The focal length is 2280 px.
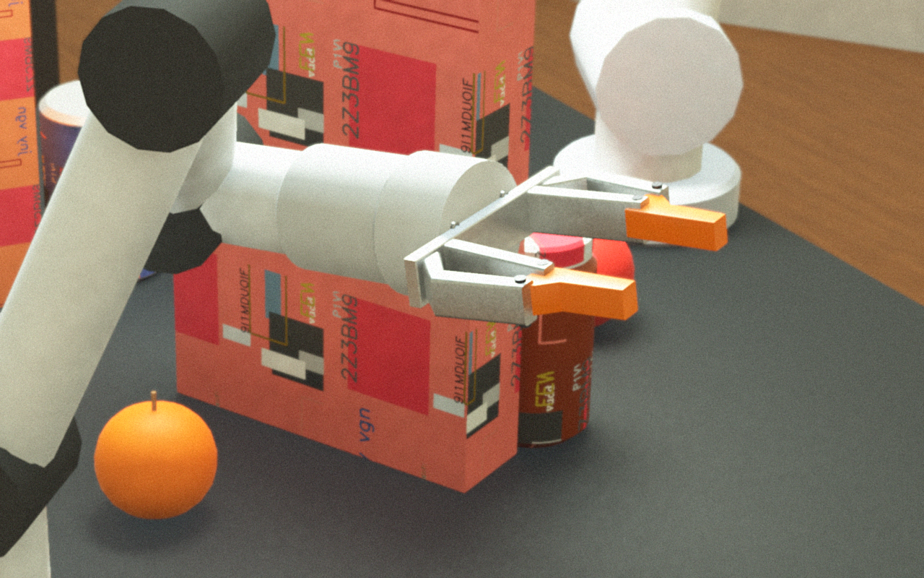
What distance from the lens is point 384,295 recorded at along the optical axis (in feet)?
3.785

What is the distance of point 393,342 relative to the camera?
116.1 cm

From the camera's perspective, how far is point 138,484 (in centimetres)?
111.0

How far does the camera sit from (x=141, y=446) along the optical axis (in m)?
1.110

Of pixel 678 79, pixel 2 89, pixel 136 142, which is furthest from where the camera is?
pixel 678 79

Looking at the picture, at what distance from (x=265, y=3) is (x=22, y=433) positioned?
0.202 metres

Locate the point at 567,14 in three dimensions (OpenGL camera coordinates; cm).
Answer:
(22.1, 57.3, -476.8)

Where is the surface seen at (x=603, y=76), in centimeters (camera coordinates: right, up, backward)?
(8.8, 13.2, -141.1)

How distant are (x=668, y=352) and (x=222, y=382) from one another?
0.264m

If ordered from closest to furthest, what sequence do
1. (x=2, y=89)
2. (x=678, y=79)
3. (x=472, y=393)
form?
1. (x=472, y=393)
2. (x=2, y=89)
3. (x=678, y=79)

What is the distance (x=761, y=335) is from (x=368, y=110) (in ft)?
1.113

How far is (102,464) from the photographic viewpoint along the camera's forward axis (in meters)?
1.120

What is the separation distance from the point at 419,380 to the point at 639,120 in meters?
0.334

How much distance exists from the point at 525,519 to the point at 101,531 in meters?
0.212

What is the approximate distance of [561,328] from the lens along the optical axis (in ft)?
3.880

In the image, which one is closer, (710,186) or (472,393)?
(472,393)

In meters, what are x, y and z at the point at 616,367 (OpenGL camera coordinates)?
(0.089, -0.045, -1.304)

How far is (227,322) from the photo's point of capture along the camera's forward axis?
122.1 cm

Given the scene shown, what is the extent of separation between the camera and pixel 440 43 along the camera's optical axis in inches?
42.48

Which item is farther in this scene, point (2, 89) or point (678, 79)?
point (678, 79)

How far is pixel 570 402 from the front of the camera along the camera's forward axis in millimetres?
1206

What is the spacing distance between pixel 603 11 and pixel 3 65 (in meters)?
0.388

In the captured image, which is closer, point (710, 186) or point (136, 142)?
point (136, 142)
